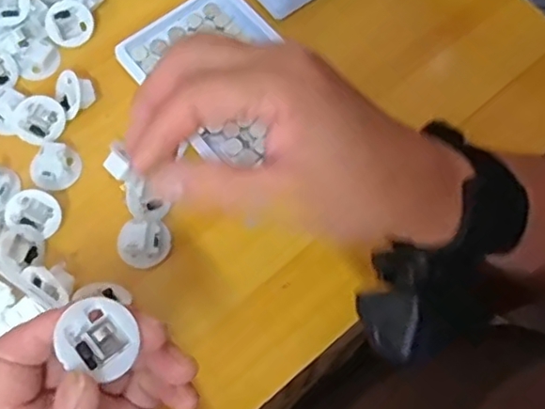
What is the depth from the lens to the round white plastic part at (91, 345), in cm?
25.3
